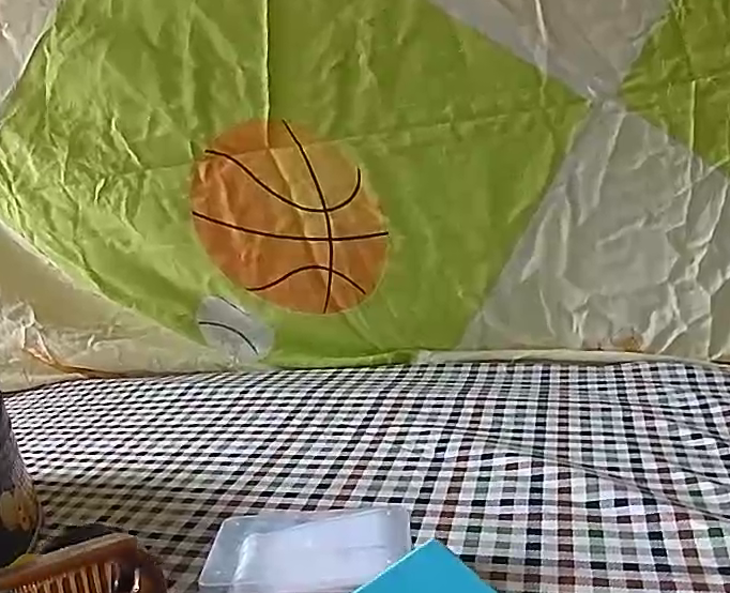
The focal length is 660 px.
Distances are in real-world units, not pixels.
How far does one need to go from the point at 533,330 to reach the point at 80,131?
1.354ft

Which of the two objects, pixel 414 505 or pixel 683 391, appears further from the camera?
pixel 683 391

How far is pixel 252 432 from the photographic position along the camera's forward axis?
42.1 centimetres

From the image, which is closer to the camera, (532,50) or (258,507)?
(258,507)

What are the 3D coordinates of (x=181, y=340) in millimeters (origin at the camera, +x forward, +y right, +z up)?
(570, -163, -34)

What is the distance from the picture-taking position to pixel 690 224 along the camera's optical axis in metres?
0.458

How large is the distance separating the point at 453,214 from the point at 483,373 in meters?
0.125

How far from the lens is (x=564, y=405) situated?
41.6cm

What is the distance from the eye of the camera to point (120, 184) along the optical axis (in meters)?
0.523

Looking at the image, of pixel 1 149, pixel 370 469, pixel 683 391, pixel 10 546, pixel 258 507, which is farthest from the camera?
pixel 1 149

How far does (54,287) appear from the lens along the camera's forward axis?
573 millimetres

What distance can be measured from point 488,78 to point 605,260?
163 millimetres

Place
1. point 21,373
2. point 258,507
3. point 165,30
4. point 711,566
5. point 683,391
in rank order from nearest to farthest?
point 711,566 → point 258,507 → point 683,391 → point 165,30 → point 21,373

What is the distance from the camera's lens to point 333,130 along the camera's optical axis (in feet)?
1.607

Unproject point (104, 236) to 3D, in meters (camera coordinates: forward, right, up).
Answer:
(0.542, -0.224, 0.063)

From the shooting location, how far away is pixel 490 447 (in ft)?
1.163

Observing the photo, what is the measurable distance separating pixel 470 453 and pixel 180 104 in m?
0.353

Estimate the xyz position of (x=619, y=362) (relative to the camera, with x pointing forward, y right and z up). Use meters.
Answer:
(0.491, 0.199, -0.046)

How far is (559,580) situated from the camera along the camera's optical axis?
229mm

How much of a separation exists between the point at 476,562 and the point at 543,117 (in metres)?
0.337

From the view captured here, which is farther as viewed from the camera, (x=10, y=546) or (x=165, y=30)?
(x=165, y=30)

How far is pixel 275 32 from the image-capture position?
481 mm

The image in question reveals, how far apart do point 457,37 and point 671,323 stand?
0.897 ft
